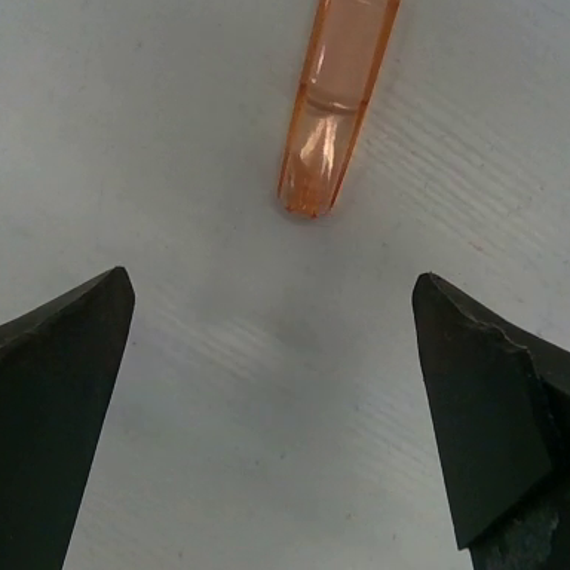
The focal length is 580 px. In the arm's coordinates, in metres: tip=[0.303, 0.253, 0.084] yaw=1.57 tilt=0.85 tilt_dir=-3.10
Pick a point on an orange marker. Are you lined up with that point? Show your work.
Orange marker: pixel (359, 2)
Spot straight below the gripper: (289, 261)
Offset right in the picture ≈ 0.024 m
Offset up in the picture ≈ 0.088 m
Picture right, in the arm's axes = (cos(yaw), sin(yaw)) = (cos(1.57), sin(1.57)) = (0.001, 1.000)
Picture up, in the arm's axes = (-sin(yaw), cos(yaw)) = (-1.000, 0.001)
Move = offset right × picture right + offset up × picture up = 0.024 × (0.001, 1.000) + 0.088 × (-1.000, 0.001) = (-0.088, 0.024) m
Goal = tip + move = (0.303, 0.253) + (-0.088, 0.024) = (0.215, 0.277) m
Distance to move = √((-0.088)² + 0.024²) = 0.091 m
Lined up (within 0.02 m)? 0.091 ≥ 0.02, so no
